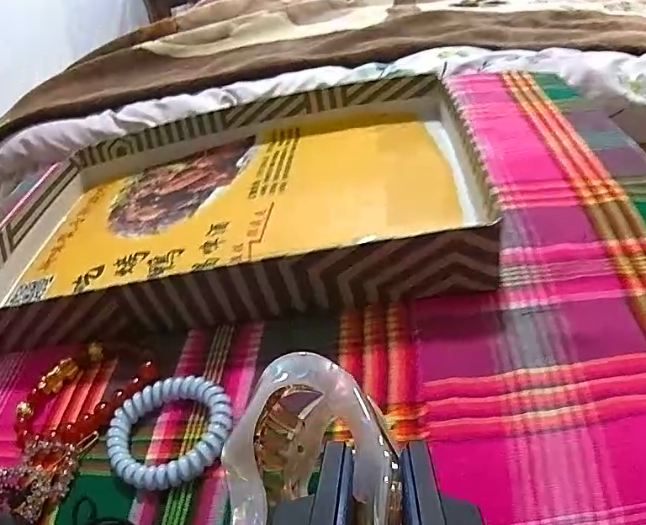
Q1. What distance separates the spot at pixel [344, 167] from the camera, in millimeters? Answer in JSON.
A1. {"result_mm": 341}

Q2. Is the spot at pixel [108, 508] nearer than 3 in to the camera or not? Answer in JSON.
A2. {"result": false}

